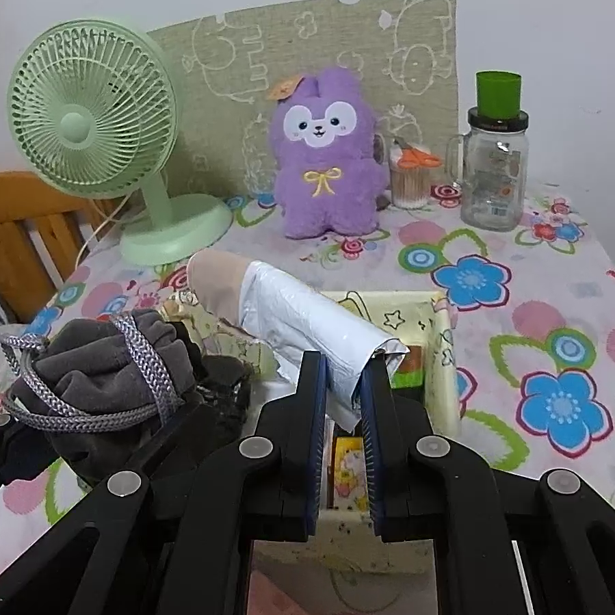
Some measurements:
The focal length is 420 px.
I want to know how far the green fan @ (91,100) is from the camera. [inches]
13.8 inches.
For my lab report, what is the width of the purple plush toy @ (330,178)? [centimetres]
12.0 centimetres.
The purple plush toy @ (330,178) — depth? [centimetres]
48.9 centimetres.
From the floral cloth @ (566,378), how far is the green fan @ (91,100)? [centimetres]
51.1 centimetres.
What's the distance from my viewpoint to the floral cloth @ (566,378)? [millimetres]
302 millimetres.
